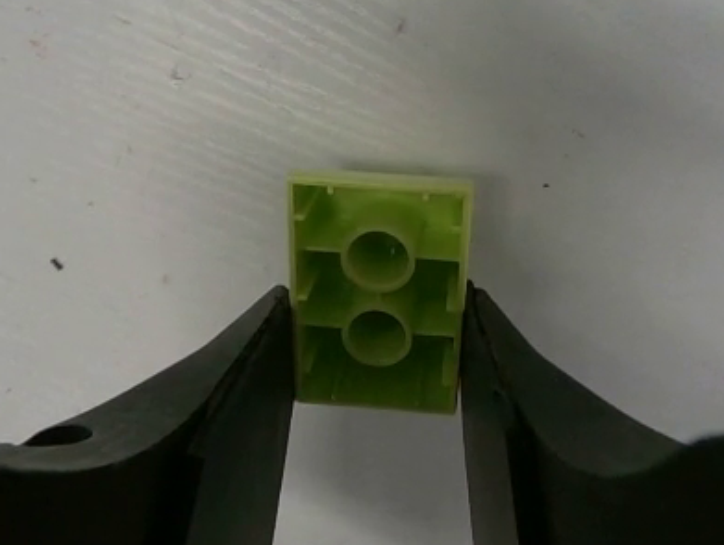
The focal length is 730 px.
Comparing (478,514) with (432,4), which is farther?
(432,4)

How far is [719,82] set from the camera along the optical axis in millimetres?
132

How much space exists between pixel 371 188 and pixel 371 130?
0.02 m

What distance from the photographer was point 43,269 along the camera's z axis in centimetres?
17.8

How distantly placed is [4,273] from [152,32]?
7.3 centimetres

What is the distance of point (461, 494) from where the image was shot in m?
0.19

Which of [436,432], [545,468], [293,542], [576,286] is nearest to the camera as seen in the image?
[545,468]

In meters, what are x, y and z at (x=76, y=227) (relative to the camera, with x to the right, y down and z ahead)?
(-0.066, -0.011, 0.171)

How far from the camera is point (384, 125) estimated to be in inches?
5.81

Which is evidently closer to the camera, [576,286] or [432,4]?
[432,4]

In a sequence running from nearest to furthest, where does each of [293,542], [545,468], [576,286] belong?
[545,468] → [576,286] → [293,542]

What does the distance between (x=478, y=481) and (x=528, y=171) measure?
2.61 inches

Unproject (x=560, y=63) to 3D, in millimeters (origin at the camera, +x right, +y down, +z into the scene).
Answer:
(38, -40, 136)

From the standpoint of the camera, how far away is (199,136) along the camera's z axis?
0.16m

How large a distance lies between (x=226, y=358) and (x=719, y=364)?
11.3 cm

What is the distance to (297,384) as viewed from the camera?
5.50 inches

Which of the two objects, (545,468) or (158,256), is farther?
(158,256)

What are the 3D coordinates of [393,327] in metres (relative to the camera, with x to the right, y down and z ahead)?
(0.006, 0.010, 0.141)

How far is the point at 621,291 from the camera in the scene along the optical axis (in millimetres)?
155

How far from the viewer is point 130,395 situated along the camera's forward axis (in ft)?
0.31

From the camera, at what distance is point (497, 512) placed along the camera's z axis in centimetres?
8.8

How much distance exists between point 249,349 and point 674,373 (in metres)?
0.10
